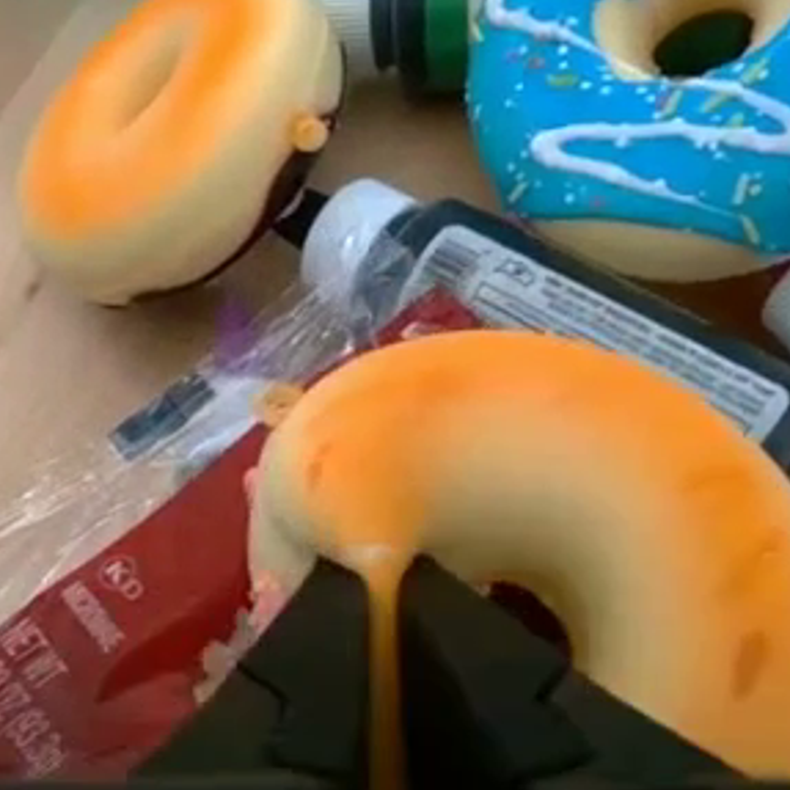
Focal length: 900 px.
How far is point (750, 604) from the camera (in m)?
0.101
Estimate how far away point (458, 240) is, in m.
0.156
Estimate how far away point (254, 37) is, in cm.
16.9
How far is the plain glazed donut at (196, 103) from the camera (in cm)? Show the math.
Real span ~ 7.6 cm
Edges: (46, 269), (315, 1)
Span in pixels = sqrt((315 - 46)**2 + (269 - 1)**2) = 380 px
Distance from the camera = focal length * real span / span in pixels = 900 * 7.6 / 380 = 18.0 cm
